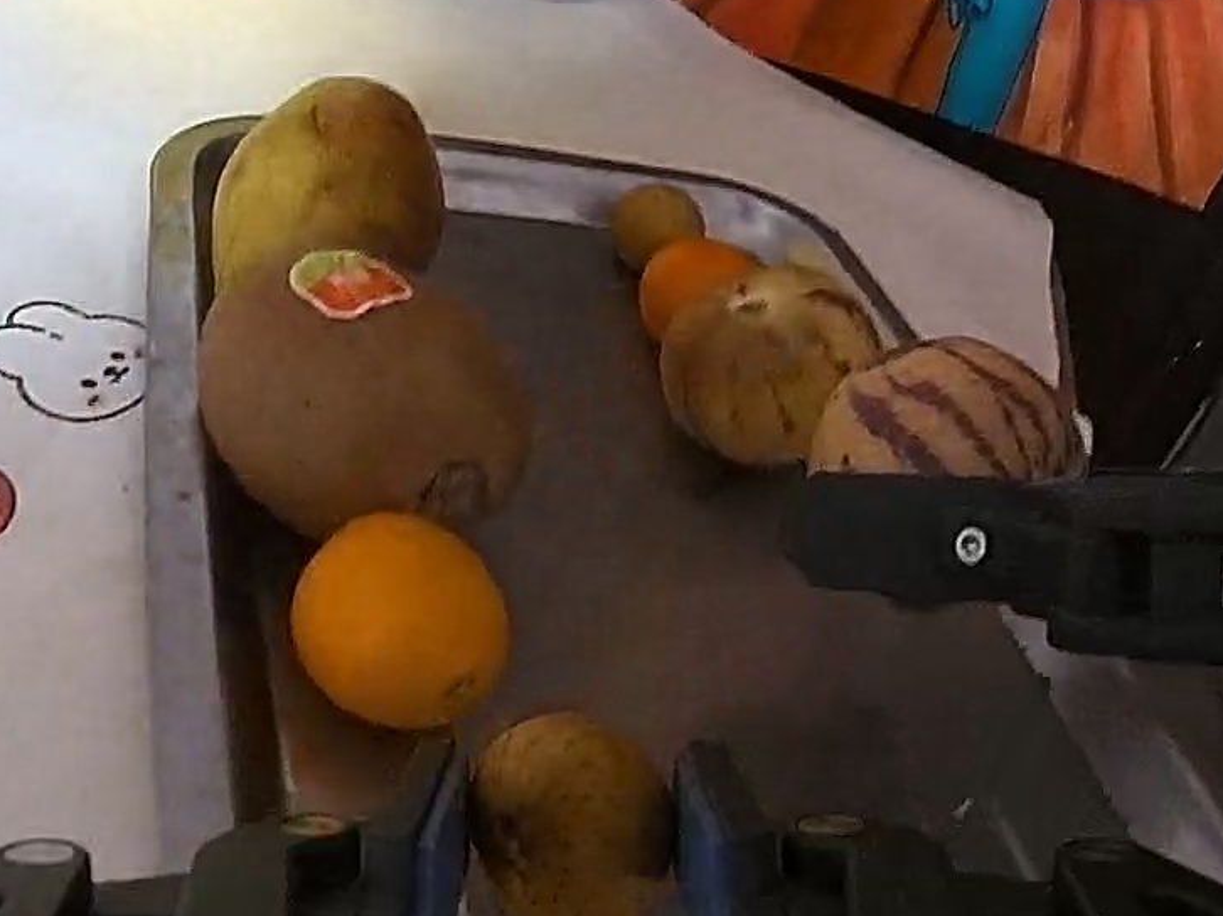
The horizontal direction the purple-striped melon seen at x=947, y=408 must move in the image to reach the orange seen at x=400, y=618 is left.
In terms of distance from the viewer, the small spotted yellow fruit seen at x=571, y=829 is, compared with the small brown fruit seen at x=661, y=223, closer.
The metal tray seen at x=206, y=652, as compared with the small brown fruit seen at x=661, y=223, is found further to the left in the image.
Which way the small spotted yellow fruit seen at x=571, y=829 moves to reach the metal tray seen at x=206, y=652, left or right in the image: left.
